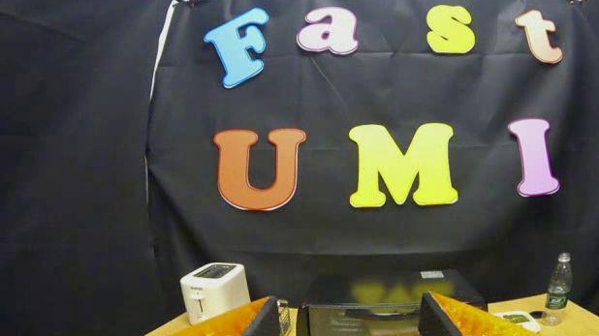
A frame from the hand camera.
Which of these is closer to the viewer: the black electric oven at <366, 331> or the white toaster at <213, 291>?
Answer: black electric oven
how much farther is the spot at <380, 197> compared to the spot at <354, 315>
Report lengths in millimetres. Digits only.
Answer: 472
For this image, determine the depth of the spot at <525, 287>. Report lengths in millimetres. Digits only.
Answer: 730
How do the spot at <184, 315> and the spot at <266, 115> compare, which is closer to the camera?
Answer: spot at <184, 315>
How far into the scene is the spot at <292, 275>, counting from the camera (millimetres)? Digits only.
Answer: 924
